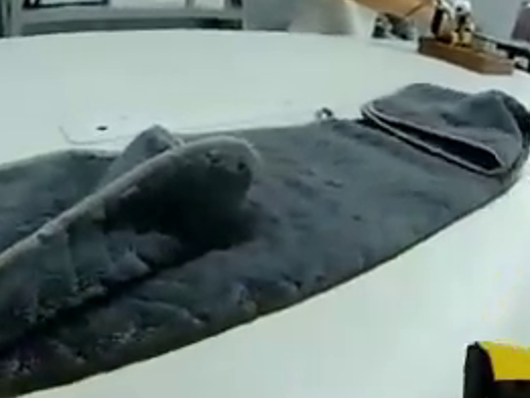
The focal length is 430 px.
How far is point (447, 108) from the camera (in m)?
0.401
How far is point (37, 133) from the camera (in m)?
0.348
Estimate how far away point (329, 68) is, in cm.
75.9
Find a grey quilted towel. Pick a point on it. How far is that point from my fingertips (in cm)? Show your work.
Where the fingertips would meet: pixel (202, 327), depth ≈ 12.4 cm
Grey quilted towel: pixel (74, 264), depth ≈ 15.4 cm
Ahead = object depth - fingertip depth = 15.4 - 12.4 = 3.0 cm
Right of the fingertips ≈ -4.9 cm
Down from the fingertips ≈ -1.1 cm
Distance = √(ahead² + right² + down²) = √(3.0² + (-4.9)² + (-1.1)²) = 5.8 cm
